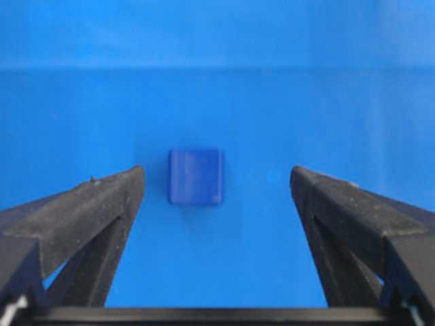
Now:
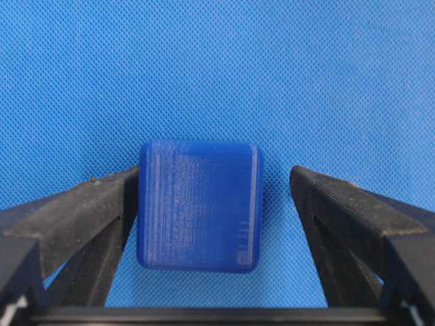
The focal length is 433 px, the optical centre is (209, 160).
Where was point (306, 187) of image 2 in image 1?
on the gripper
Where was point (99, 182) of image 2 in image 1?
on the gripper
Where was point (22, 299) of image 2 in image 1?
on the gripper
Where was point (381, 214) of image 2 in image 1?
on the gripper
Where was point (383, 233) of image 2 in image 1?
on the gripper
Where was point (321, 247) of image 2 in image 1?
on the gripper
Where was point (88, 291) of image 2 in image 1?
on the gripper
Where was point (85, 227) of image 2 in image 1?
on the gripper
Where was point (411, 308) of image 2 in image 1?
on the gripper
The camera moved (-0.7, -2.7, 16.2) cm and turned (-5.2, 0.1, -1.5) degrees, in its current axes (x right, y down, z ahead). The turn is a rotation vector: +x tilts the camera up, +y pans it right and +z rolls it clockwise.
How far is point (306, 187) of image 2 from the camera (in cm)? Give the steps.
Match in image 1: it moves with the camera, so can't triangulate
Estimated depth ≈ 14.4 cm
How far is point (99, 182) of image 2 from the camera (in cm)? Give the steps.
Match in image 1: it moves with the camera, so can't triangulate
Estimated depth ≈ 13.9 cm
